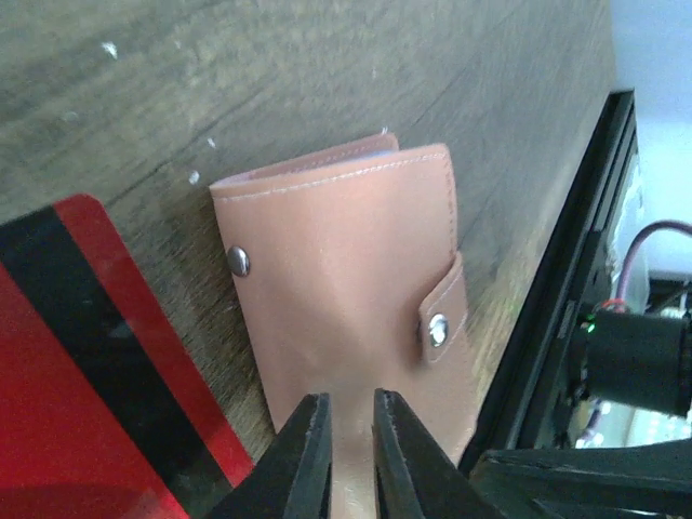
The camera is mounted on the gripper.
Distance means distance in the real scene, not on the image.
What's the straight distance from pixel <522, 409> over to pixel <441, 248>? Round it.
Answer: Around 18 cm
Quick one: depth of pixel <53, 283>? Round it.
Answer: Around 7 cm
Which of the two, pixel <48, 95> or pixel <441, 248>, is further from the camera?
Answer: Pixel <441, 248>
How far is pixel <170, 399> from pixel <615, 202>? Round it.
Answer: Around 44 cm
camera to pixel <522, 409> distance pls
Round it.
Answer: Around 24 cm
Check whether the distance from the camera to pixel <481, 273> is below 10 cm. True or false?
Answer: False
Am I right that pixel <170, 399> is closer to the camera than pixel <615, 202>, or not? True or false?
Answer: True
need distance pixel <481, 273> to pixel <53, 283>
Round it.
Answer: Around 17 cm
